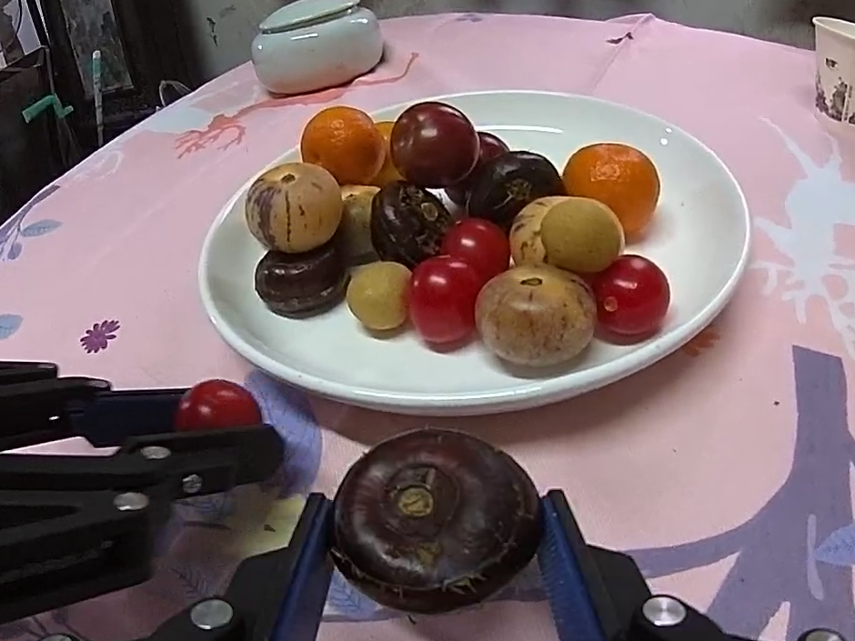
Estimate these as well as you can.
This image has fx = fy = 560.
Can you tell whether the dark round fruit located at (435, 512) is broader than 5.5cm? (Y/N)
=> N
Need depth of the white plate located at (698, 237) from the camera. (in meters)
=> 0.230
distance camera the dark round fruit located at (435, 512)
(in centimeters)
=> 10.8
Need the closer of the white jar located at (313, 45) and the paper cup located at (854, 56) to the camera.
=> paper cup
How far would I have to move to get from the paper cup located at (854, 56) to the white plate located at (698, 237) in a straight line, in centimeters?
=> 25.1
